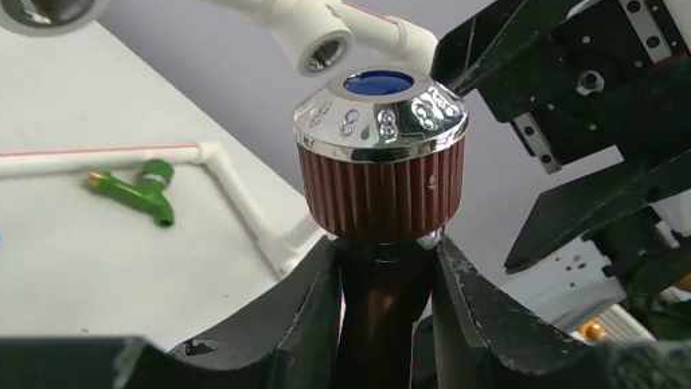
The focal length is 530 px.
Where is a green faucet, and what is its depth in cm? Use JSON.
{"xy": [143, 195], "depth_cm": 63.0}
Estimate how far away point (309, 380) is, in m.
0.08
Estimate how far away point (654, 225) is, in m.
0.53
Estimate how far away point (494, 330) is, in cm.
8.1
